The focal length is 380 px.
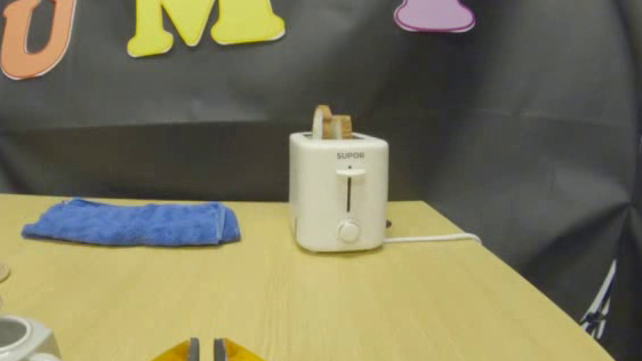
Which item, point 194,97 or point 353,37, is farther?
point 194,97

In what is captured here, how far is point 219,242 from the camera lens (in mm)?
506

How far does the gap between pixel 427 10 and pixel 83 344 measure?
2.366 feet

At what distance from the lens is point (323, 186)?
18.18 inches

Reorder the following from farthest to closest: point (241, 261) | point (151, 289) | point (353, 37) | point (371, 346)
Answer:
point (353, 37)
point (241, 261)
point (151, 289)
point (371, 346)

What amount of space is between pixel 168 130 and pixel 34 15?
1.890 ft

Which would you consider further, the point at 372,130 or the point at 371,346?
the point at 372,130

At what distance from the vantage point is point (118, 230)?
47.2 cm

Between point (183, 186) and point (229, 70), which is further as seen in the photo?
point (183, 186)

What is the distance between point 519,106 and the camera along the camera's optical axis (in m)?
0.61

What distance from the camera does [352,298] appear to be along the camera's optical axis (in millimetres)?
365

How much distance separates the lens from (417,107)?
2.122 feet

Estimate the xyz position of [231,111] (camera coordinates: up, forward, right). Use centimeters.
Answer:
(15.1, 66.6, -16.7)

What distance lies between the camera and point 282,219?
2.041ft

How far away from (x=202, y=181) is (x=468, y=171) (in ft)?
1.74

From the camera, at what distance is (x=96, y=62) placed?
65.9cm

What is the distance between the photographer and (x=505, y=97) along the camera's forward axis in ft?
2.01

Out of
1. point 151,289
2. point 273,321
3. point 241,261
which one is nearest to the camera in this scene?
point 273,321

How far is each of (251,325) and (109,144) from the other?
1.968 ft

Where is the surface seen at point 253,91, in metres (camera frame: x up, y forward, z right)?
(0.189, 0.657, -0.122)

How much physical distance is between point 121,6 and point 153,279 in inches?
27.04

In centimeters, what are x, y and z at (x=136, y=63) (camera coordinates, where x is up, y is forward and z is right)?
(28.9, 66.0, -37.5)

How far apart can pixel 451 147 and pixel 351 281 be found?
39.0cm
